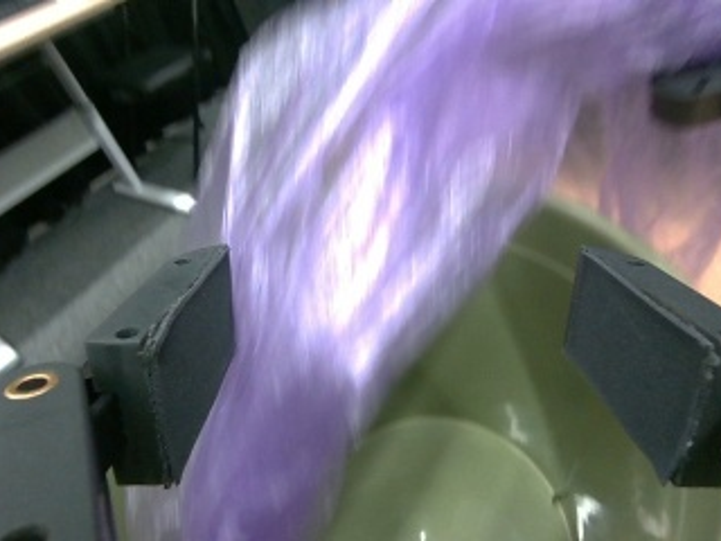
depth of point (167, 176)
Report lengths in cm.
202.8 centimeters
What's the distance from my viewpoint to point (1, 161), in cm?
165.0 centimeters
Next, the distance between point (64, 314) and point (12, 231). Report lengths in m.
0.546 meters
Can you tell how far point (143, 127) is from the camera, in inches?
82.3 inches
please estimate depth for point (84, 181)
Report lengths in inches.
80.1 inches
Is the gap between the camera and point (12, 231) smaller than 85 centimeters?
no
